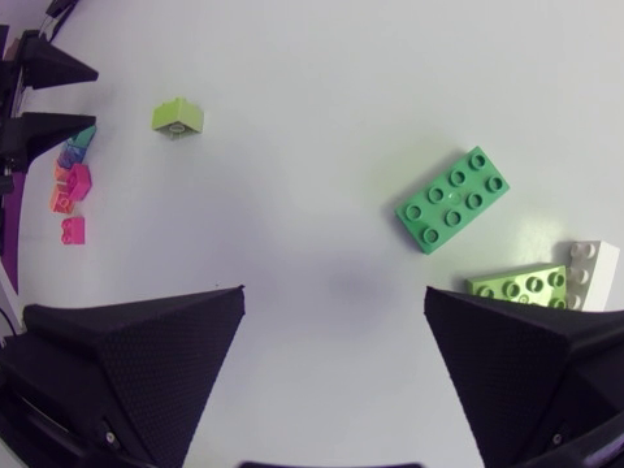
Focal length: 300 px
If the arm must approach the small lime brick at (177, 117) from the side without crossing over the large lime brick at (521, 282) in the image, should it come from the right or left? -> left
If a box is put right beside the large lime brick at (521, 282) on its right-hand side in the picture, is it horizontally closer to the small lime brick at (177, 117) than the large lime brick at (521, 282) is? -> no
